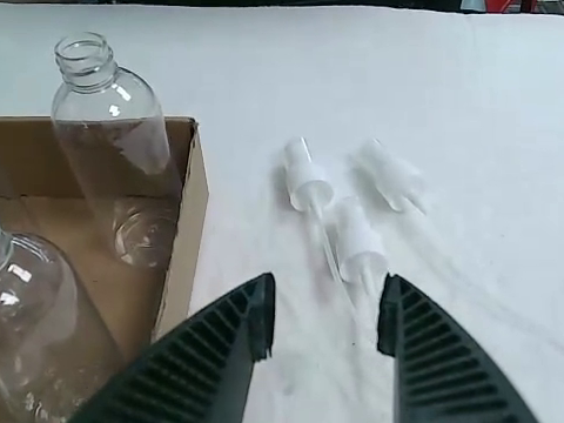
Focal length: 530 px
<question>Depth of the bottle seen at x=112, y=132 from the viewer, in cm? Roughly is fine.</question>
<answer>20 centimetres.</answer>
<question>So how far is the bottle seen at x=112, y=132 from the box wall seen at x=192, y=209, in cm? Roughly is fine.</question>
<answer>6 centimetres.</answer>
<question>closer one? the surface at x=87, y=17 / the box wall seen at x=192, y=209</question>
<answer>The box wall seen at x=192, y=209.</answer>
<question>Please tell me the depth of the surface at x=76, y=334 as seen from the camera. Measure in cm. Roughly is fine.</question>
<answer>18 centimetres.</answer>
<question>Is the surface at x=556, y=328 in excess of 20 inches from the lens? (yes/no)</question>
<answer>No.</answer>
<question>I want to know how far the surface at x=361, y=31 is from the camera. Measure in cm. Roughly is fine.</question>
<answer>43 centimetres.</answer>
